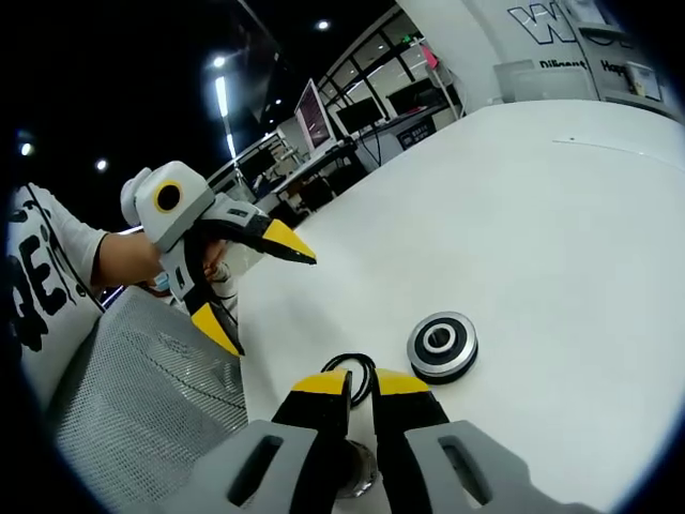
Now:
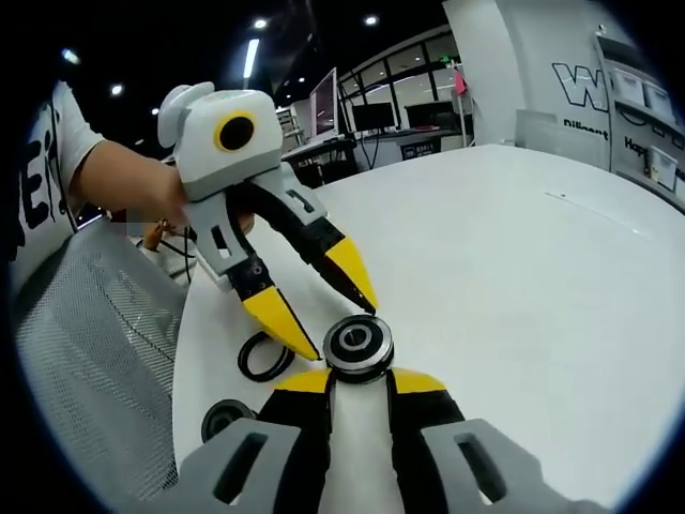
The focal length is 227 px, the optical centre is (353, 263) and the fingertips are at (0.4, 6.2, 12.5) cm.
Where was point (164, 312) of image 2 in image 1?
[216, 362]
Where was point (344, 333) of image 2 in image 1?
[426, 335]
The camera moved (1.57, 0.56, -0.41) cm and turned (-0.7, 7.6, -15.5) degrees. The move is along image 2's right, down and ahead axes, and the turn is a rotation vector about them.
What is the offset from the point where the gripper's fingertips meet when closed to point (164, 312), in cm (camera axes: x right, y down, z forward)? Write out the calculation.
In image 1: (216, 362)
Lens distortion: too large to triangulate
Depth ≈ 21.5 cm
Right of the camera ≈ -24.7 cm
Down from the camera ≈ 6.4 cm
From the fingertips = (right, down, depth) - fingertips = (-24.7, 6.4, 21.5) - (0.4, 6.2, 12.5) = (-25.1, 0.2, 9.0) cm
If I closed now, would that point be between the fingertips? no
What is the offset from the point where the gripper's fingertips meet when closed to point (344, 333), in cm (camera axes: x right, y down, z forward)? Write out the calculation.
In image 1: (426, 335)
Lens distortion: too large to triangulate
Depth ≈ 13.1 cm
Right of the camera ≈ -0.5 cm
Down from the camera ≈ 4.2 cm
From the fingertips = (right, down, depth) - fingertips = (-0.5, 4.2, 13.1) - (0.4, 6.2, 12.5) = (-0.9, -2.0, 0.6) cm
If I closed now, would that point be between the fingertips? no
